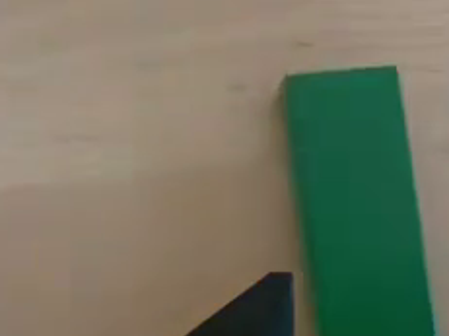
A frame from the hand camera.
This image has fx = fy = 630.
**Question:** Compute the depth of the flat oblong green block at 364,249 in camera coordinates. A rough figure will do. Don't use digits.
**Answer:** Eleven centimetres.

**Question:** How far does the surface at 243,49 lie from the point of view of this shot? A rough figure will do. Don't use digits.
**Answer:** Thirteen centimetres.

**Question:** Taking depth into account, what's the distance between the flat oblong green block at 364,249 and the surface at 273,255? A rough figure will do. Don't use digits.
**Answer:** Two centimetres.

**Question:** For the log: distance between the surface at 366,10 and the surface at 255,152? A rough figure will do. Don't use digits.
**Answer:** Four centimetres.

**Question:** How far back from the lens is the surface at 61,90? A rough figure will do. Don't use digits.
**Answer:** Twelve centimetres.

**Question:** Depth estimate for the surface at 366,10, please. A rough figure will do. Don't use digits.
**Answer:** Thirteen centimetres.

